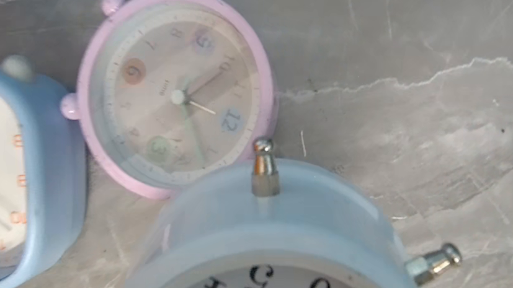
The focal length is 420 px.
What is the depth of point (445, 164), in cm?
19.8
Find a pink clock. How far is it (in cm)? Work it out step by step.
Pixel: (170, 104)
Edges: (80, 125), (256, 36)
Apparent span = sqrt((256 - 80)^2 + (125 - 36)^2) = 197 px
Physical span ≈ 8.3 cm
Distance from the camera = focal length * physical span / apparent span = 420 * 8.3 / 197 = 17.7 cm
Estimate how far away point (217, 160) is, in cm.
18.2
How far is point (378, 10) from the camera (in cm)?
20.1
